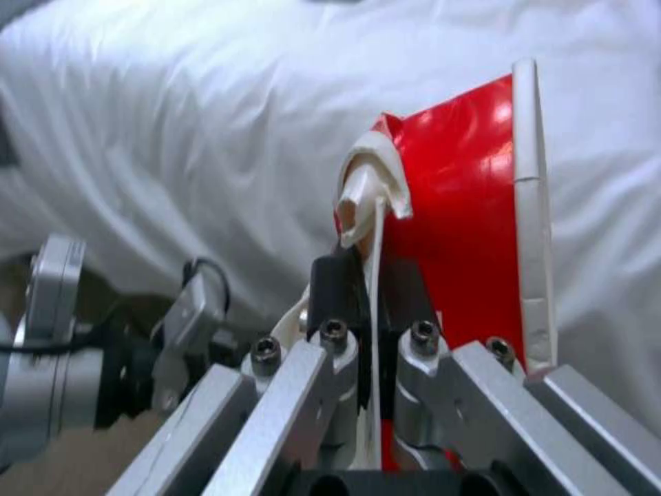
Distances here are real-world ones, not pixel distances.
Operator: How much distance lies between pixel [362, 262] and pixel [463, 295], point to point?
Robot: 4.2 cm
Operator: Range to pixel [441, 205]?
Robot: 13.0 cm
Operator: i need the depth for pixel [362, 262]
Robot: 12.7 cm
Operator: In this photo, does pixel [483, 266] lie less than 5.9 cm from the point the shot was taken from? True or false?
Robot: false
